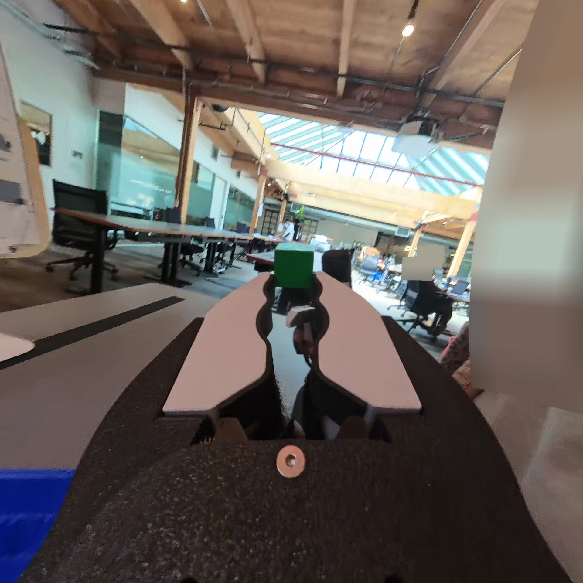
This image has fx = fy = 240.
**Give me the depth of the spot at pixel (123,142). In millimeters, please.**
~4578 mm

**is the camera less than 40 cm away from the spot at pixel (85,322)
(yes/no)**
no

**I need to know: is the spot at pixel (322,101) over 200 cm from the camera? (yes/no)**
yes

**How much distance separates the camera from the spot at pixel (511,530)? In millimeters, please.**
~43 mm

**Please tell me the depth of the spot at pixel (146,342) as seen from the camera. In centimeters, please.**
~50.6 cm

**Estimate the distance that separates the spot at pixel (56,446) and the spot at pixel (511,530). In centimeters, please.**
~38.5 cm

